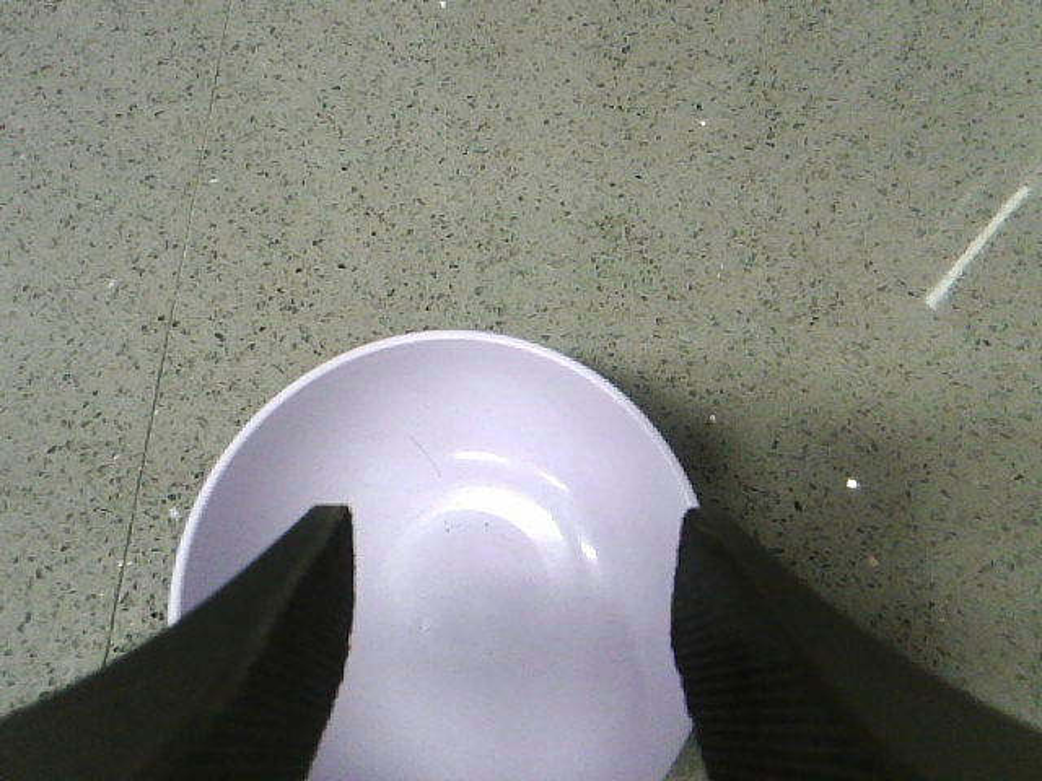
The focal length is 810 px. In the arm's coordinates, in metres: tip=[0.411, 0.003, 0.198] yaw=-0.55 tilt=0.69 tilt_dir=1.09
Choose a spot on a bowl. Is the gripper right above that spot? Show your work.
Bowl: pixel (518, 500)
Where the gripper would land: (534, 599)
Error right in the picture ≈ -0.005 m
Error up in the picture ≈ 0.029 m
Picture right, in the arm's axes = (cos(yaw), sin(yaw)) = (cos(-0.55), sin(-0.55)) = (0.853, -0.523)
Picture up, in the arm's axes = (-sin(yaw), cos(yaw)) = (0.523, 0.853)
Move = error right × picture right + error up × picture up = -0.005 × (0.853, -0.523) + 0.029 × (0.523, 0.853) = (0.011, 0.027) m
Target = tip + move = (0.411, 0.003) + (0.011, 0.027) = (0.422, 0.030) m
Distance to move = √(0.011² + 0.027²) = 0.029 m
Lined up (within 0.02 m)? 0.029 ≥ 0.02, so no
